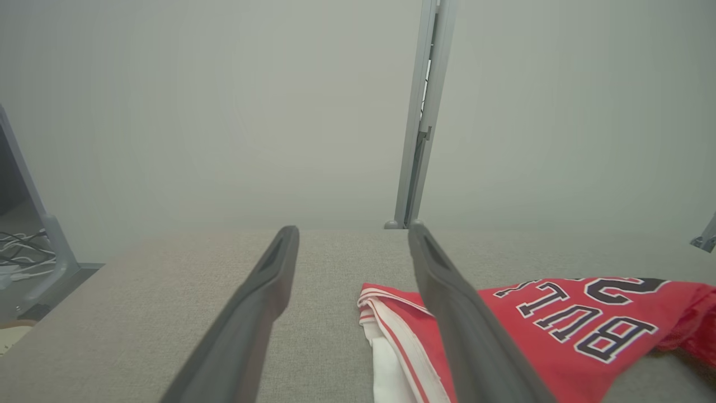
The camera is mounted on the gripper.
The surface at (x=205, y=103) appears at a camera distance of 0.616 m.
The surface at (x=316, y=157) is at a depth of 0.686 m.
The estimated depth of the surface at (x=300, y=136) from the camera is 0.661 m.
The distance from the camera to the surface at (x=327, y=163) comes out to 0.695 m.
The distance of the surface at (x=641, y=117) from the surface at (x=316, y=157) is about 0.845 m.
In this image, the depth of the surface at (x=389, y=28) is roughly 0.574 m.
